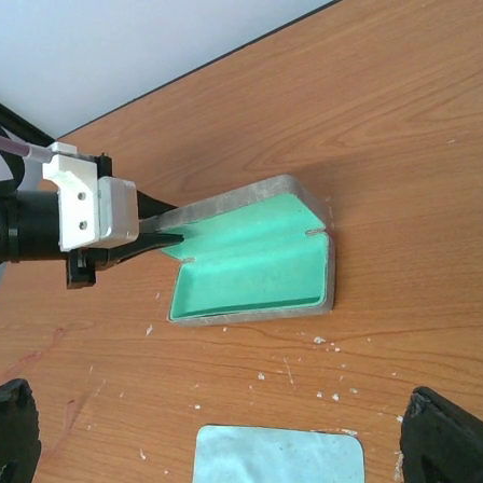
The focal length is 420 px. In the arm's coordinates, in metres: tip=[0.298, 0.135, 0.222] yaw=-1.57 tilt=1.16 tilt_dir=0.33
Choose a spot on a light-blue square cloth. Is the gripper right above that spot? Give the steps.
Light-blue square cloth: pixel (252, 471)
Where the gripper would land: (443, 474)
Error right in the picture ≈ -0.129 m
Error up in the picture ≈ 0.008 m
Picture right, in the arm's axes = (cos(yaw), sin(yaw)) = (cos(-1.57), sin(-1.57)) = (0.001, -1.000)
Picture up, in the arm's axes = (-sin(yaw), cos(yaw)) = (1.000, 0.001)
Move = error right × picture right + error up × picture up = -0.129 × (0.001, -1.000) + 0.008 × (1.000, 0.001) = (0.008, 0.129) m
Goal = tip + move = (0.298, 0.135) + (0.008, 0.129) = (0.306, 0.264) m
Distance to move = √(0.008² + 0.129²) = 0.129 m
Lined up (within 0.02 m)? 0.129 ≥ 0.02, so no
